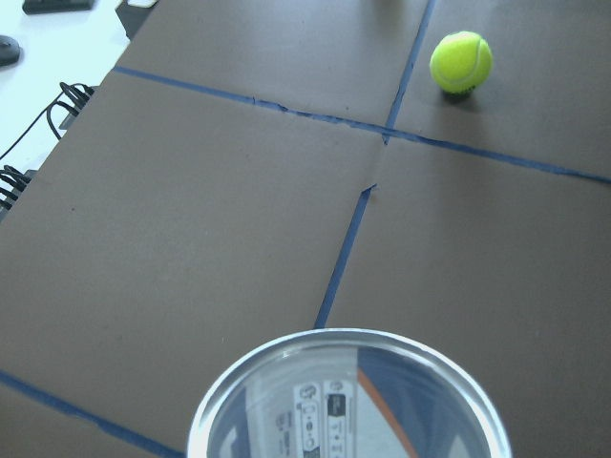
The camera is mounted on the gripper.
### Tell me: pixel x=135, y=280 or pixel x=558, y=92, which is nearer the camera?
pixel x=135, y=280

### I'd like to know the distance between pixel x=468, y=105 and the tennis ball located at x=461, y=62. Use cm. Number only.
5.7

### Determine whether pixel x=52, y=114 is positioned farther from the camera than pixel x=468, y=105.
Yes

### Compute the norm of the vector from pixel x=477, y=59 to pixel x=558, y=92. Use cm. Number only.
12.3

### Report the point-to-point distance between pixel x=483, y=24 and pixel x=52, y=114. Use cm. Number only.
65.2

